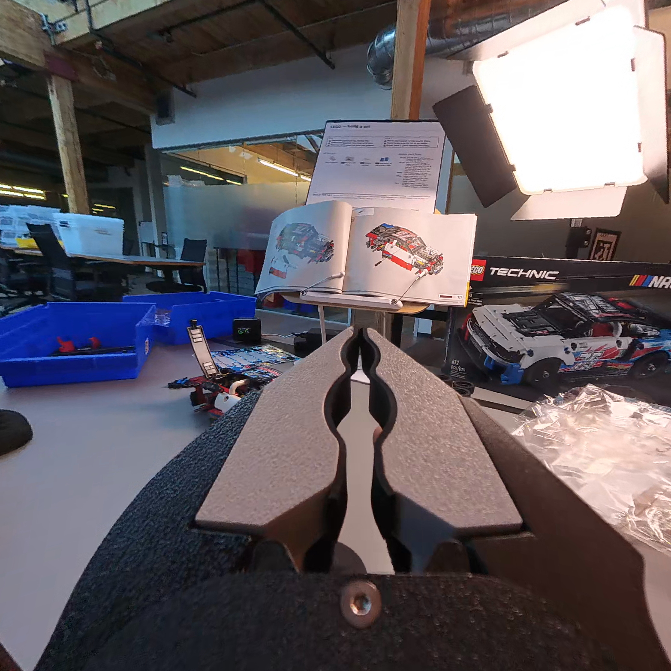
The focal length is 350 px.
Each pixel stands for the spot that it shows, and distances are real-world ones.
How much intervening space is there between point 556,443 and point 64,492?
544 mm

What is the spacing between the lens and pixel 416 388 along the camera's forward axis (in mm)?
96

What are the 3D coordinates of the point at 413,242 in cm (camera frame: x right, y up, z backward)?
(16.4, 18.3, -70.5)

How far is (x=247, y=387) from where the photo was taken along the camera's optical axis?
504mm

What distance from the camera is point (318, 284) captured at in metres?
0.72

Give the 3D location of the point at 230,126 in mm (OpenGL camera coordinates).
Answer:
(-1423, 2881, -5255)

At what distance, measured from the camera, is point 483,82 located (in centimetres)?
54.3

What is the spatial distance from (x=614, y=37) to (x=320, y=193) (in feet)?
1.76

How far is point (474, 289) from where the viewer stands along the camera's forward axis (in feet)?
2.20

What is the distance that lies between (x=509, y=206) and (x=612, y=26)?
372.8cm

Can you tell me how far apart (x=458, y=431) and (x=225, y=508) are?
5.4 centimetres

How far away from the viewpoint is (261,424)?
0.09m

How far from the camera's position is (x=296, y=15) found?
13.680 feet

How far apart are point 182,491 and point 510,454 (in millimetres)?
70

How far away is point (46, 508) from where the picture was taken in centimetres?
33.6

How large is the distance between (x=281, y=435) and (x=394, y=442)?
0.03 meters

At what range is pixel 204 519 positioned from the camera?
0.06 metres

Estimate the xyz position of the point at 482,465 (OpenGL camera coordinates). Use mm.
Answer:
(32, -29, -71)
